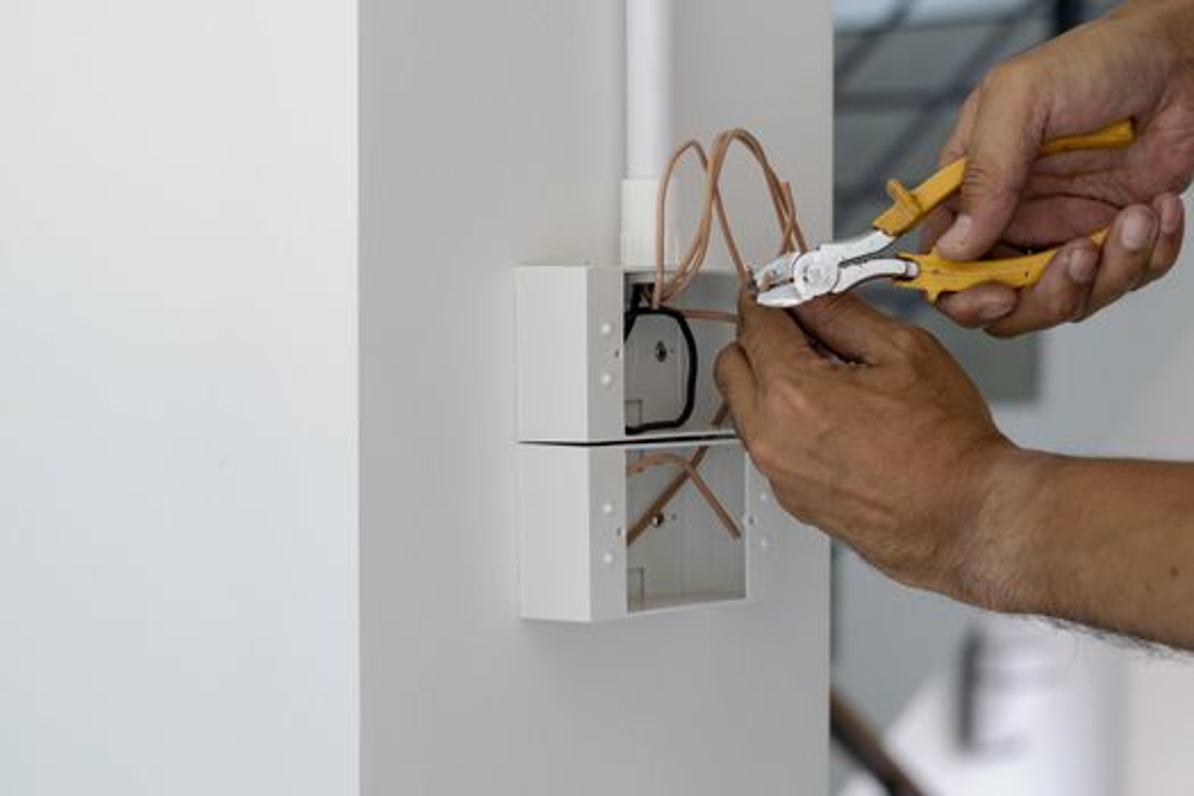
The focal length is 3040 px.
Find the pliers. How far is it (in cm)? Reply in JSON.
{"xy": [913, 267], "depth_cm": 124.6}
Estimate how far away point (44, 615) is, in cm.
131.9
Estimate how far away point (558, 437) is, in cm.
123.5
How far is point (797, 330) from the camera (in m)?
1.237
